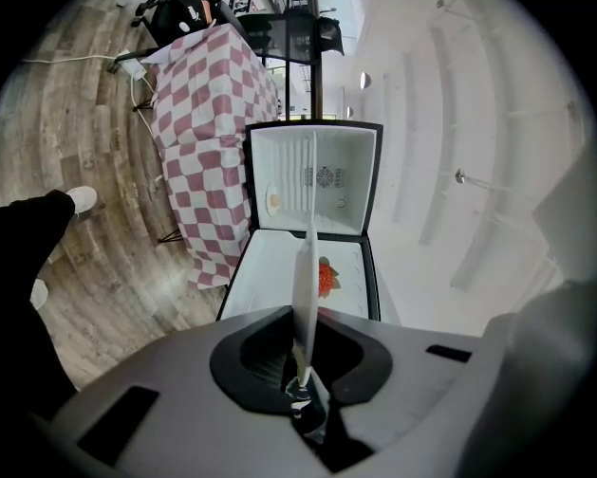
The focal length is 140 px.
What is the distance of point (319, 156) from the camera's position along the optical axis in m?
0.588

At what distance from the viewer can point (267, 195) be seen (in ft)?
1.890

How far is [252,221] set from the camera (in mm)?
577

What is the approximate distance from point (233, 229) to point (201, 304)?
1197 mm

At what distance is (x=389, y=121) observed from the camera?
7.747 ft

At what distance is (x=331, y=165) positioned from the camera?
0.599m

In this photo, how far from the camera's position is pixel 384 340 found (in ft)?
0.184

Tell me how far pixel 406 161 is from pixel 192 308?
457.8 centimetres

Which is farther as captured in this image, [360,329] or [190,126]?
[190,126]

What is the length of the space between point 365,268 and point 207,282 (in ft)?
2.235

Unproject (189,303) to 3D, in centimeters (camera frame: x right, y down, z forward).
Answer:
(-95.2, 56.4, 101.0)

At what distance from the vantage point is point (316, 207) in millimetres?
708

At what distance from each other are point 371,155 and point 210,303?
68.89 inches

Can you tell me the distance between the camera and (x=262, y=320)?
8.2 cm

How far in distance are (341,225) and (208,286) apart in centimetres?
67.2

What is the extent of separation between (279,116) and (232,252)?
901mm

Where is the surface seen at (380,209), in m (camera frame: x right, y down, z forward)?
(2.146, -0.785, 3.438)

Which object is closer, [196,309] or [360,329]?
[360,329]

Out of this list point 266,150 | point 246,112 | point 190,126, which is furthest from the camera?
point 266,150

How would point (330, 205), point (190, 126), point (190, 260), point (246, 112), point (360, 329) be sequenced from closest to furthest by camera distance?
point (360, 329) → point (190, 126) → point (246, 112) → point (330, 205) → point (190, 260)

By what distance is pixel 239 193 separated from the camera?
0.475 meters

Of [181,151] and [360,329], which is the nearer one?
[360,329]

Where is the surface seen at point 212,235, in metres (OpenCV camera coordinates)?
(-0.339, -0.013, 0.512)
